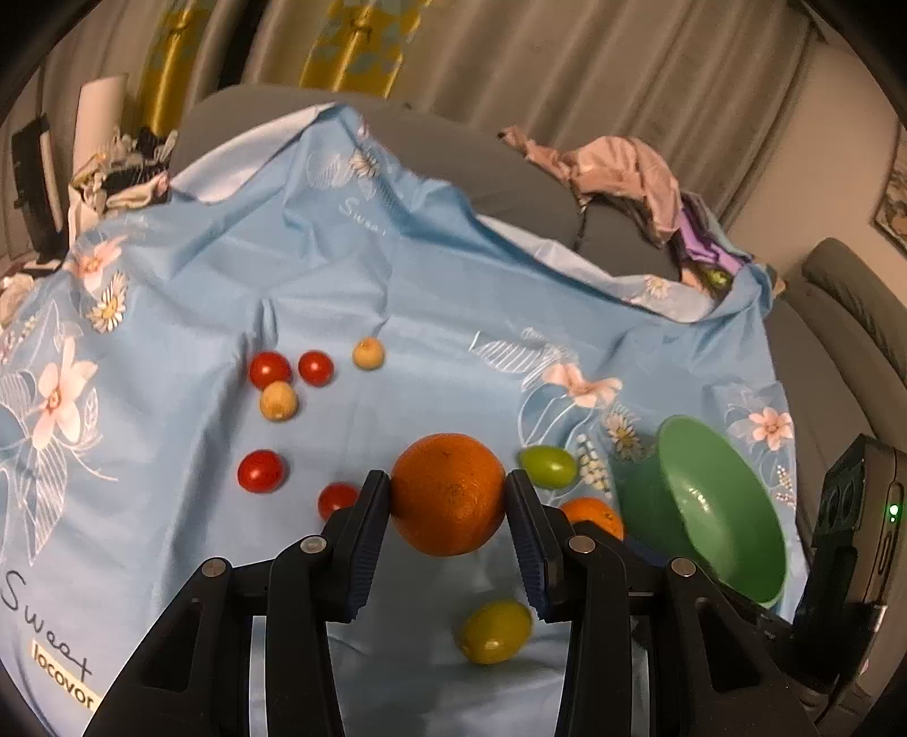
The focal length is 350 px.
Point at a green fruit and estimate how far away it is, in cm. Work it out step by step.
Position in the image: (548, 465)
Endpoints: (548, 445), (548, 490)
Apparent span = 490 - 445 = 45 px
Real span ≈ 3.5 cm
Distance = focal length * real span / apparent span = 350 * 3.5 / 45 = 27.2 cm
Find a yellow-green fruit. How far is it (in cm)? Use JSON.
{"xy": [495, 631], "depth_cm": 14.7}
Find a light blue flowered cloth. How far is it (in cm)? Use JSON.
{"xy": [396, 272], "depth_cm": 40.5}
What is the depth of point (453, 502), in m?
0.106
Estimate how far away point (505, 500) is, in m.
0.113
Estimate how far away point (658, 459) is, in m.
0.220
